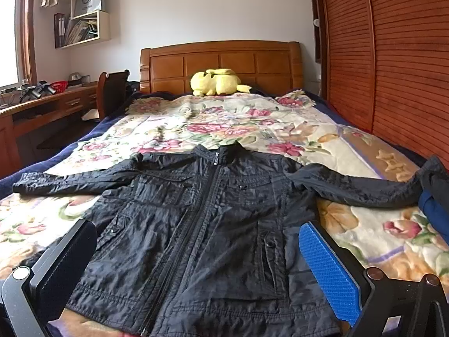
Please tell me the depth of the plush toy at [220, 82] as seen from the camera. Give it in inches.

~67.2 inches.

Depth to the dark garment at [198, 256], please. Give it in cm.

~35.2 centimetres.

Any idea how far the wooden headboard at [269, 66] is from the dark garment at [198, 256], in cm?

~184.1 centimetres.

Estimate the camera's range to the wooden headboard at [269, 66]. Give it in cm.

~184.7 centimetres.

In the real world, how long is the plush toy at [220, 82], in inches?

~14.7 inches.

